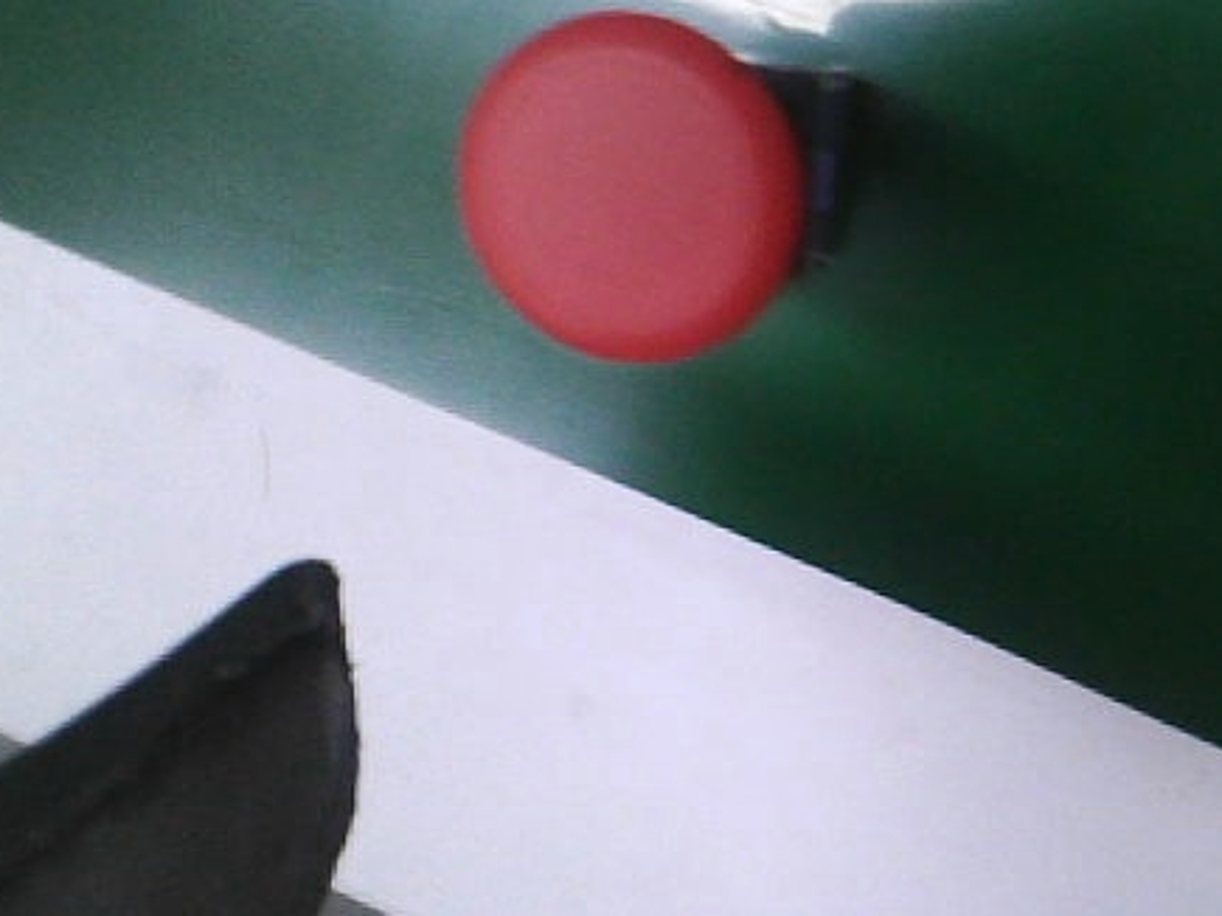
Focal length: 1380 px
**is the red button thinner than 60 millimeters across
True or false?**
true

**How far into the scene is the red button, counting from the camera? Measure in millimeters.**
127 millimeters

